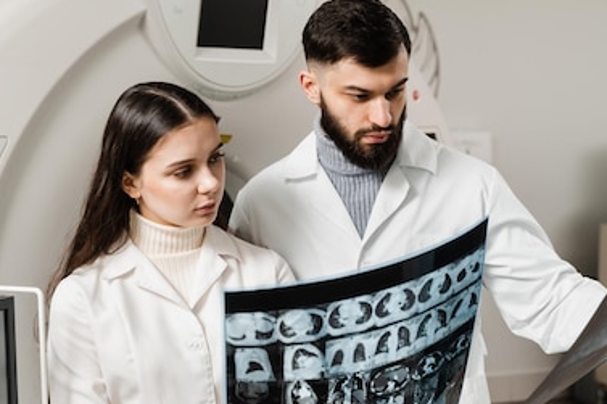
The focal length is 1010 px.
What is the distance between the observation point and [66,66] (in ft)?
5.50

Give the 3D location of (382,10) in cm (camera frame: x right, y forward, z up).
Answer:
(11, 143, 27)

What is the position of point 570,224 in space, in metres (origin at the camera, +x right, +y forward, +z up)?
(1.13, 4.30, -0.10)

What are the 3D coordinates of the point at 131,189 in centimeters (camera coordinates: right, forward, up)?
(-23, 136, 2)

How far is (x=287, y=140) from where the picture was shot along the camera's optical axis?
197cm

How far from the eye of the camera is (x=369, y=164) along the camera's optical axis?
1496mm

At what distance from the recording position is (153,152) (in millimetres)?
1304

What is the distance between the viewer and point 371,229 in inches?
59.6

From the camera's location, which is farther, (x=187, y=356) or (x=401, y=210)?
(x=401, y=210)

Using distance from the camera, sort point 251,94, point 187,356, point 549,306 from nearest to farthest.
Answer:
point 187,356
point 549,306
point 251,94

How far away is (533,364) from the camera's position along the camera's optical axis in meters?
4.23

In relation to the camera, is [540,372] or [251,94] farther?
[540,372]

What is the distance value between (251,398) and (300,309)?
0.11 m

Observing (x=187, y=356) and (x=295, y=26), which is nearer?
(x=187, y=356)

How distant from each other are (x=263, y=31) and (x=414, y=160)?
53 cm

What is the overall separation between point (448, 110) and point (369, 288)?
295cm

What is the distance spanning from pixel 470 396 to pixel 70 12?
2.98 ft

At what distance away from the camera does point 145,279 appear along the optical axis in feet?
4.30

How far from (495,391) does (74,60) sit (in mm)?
2931

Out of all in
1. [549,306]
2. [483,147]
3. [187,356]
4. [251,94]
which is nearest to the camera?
[187,356]

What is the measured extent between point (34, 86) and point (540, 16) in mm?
2923

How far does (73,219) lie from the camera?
5.64 ft

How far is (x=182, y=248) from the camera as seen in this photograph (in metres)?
1.35
